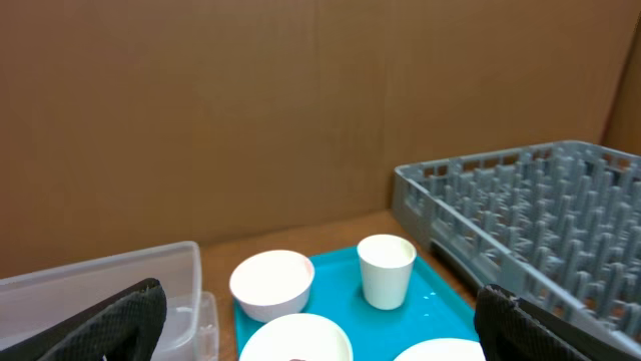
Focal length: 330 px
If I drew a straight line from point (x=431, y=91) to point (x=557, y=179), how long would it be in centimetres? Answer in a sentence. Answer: A string stretched from point (x=431, y=91) to point (x=557, y=179) would measure 38.0 cm.
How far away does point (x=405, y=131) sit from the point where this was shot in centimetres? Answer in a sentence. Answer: The distance between the lens and point (x=405, y=131) is 67.5 cm.
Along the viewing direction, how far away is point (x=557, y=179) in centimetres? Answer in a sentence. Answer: The picture puts point (x=557, y=179) at a depth of 74.6 cm.
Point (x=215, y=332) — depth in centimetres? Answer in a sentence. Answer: The picture puts point (x=215, y=332) at a depth of 43.3 cm.
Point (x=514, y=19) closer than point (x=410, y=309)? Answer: no
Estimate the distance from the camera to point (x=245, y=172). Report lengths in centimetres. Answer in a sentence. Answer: The camera sees point (x=245, y=172) at a depth of 61.5 cm.
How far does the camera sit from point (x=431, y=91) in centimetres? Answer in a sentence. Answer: The estimated depth of point (x=431, y=91) from the camera is 65.7 cm.
